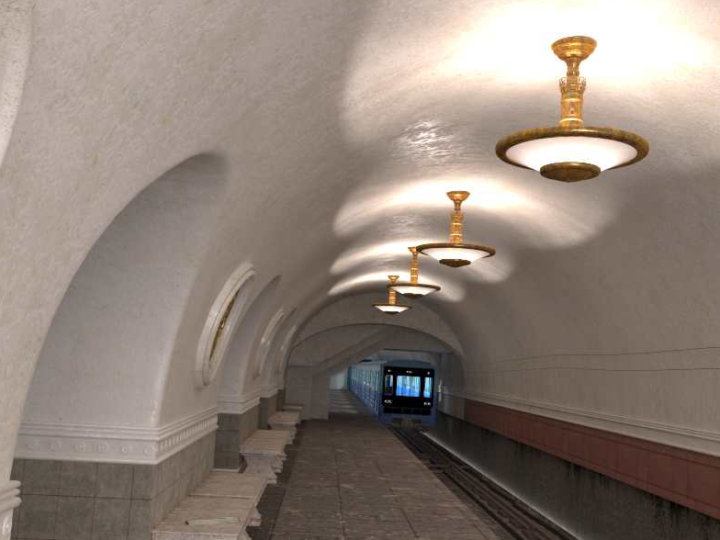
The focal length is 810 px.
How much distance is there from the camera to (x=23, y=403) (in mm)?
3101

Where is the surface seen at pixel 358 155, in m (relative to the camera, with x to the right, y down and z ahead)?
(-0.01, -1.02, 7.27)

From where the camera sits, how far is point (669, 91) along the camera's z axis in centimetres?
601

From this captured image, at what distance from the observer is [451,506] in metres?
10.6

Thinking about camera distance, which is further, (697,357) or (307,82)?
(697,357)

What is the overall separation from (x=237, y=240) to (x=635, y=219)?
15.1ft

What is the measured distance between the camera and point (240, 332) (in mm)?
11693

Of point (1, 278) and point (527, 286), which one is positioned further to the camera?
point (527, 286)

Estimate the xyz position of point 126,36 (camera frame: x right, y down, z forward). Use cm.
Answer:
(-75, -75, 263)

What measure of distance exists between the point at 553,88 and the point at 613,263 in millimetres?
4395

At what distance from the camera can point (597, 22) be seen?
520 cm

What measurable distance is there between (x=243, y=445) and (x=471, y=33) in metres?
8.19

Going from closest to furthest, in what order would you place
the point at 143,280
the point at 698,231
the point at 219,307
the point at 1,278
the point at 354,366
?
the point at 1,278, the point at 143,280, the point at 219,307, the point at 698,231, the point at 354,366

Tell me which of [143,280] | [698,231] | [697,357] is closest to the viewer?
[143,280]

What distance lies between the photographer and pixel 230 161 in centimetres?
473

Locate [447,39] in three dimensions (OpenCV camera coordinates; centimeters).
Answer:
(56, -146, 517)

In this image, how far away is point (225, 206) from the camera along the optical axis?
210 inches

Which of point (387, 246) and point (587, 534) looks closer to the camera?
point (587, 534)

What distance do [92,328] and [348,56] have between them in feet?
8.82

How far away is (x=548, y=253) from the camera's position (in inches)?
468

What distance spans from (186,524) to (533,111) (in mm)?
4391

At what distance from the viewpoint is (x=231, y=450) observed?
458 inches

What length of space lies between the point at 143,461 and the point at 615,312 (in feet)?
24.8
